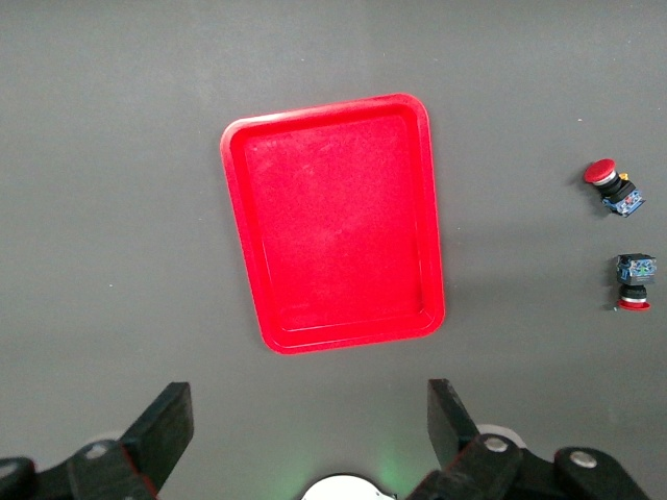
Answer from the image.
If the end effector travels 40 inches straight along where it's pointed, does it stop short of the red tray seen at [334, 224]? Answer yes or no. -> No
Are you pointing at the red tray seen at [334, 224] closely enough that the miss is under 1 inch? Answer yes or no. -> No
